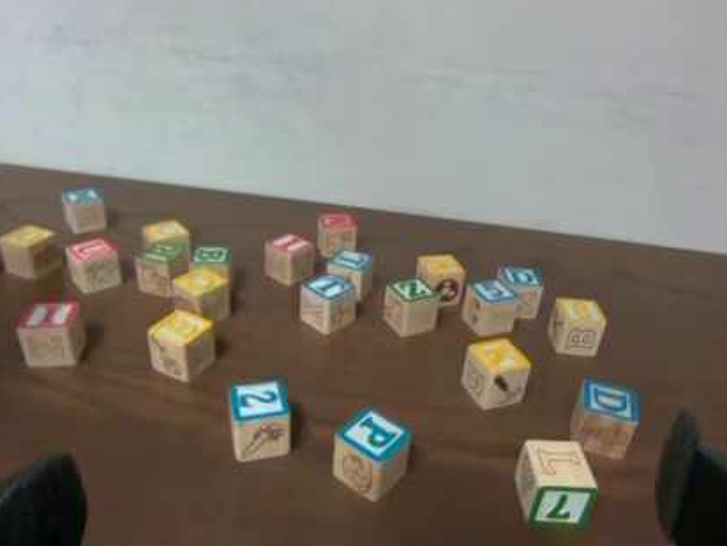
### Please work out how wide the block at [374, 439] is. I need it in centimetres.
4.2 centimetres

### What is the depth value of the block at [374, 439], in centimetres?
29.3 centimetres

